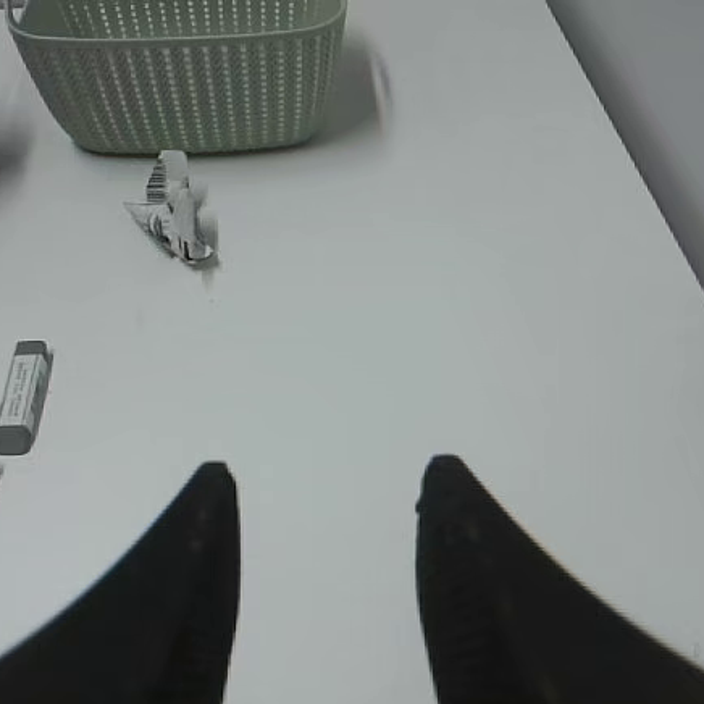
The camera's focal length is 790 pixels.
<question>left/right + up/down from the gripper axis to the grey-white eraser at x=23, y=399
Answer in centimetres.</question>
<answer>14.5cm to the left, 10.3cm down</answer>
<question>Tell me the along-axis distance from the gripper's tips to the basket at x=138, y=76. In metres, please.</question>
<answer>0.380m</answer>
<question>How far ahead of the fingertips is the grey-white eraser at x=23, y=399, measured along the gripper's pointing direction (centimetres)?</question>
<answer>24.4cm</answer>
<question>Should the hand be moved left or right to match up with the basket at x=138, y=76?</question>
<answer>Left</answer>
